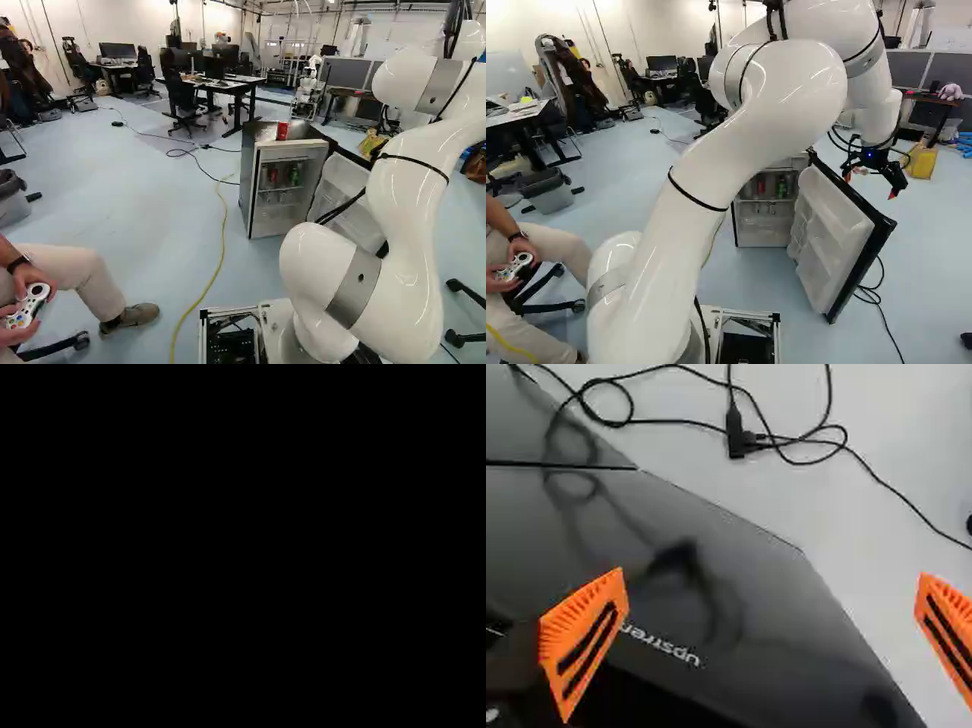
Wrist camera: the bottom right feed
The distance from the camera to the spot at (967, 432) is 89.9 cm.
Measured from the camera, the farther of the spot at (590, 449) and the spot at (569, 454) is the spot at (590, 449).
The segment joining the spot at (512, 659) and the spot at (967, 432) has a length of 111.1 cm.
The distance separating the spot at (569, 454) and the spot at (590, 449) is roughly 14.1 cm.
